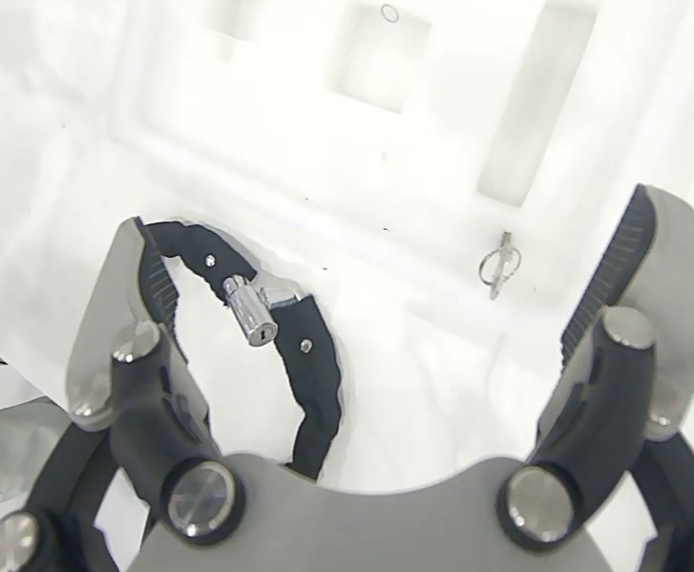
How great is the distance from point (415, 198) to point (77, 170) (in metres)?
0.29

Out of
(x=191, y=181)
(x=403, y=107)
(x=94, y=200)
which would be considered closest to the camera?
(x=403, y=107)

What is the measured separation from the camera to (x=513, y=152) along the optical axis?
200mm

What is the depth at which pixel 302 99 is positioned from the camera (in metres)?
0.24

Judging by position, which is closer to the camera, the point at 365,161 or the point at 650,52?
the point at 650,52

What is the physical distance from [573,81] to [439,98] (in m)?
0.06

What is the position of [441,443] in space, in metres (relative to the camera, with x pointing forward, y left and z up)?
(0.284, -0.057, -0.090)

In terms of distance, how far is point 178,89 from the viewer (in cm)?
26.9

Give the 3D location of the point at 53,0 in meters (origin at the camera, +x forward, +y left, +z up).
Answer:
(0.335, 0.237, 0.225)

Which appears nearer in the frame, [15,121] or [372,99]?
[372,99]

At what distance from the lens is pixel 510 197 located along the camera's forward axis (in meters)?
0.20

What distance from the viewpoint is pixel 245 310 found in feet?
0.91

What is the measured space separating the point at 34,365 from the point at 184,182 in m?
0.25

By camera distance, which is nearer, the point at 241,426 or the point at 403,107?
the point at 403,107

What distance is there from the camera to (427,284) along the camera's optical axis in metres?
0.26

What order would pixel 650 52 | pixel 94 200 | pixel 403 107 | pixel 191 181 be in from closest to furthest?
pixel 650 52
pixel 403 107
pixel 191 181
pixel 94 200

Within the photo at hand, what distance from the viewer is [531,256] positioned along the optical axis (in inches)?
8.10

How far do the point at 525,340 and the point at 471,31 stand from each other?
159 mm

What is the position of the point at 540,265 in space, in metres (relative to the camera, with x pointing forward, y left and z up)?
(0.205, -0.088, 0.008)

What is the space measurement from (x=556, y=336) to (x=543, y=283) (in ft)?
0.16

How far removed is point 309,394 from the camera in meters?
0.29

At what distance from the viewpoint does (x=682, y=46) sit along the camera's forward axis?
6.47 inches

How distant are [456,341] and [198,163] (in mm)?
182
